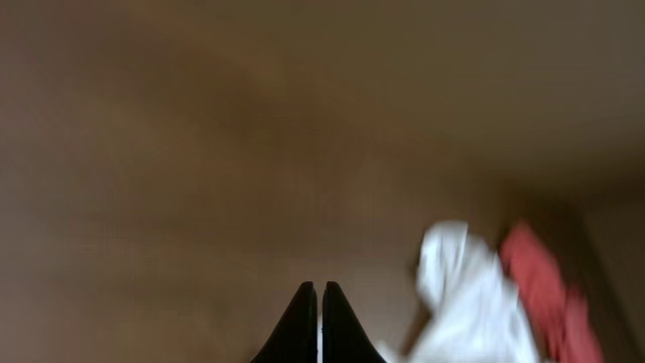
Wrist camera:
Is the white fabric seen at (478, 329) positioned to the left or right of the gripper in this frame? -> right
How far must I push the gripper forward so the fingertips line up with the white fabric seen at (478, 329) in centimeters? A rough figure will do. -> 19
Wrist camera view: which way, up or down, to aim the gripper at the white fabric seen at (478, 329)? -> down
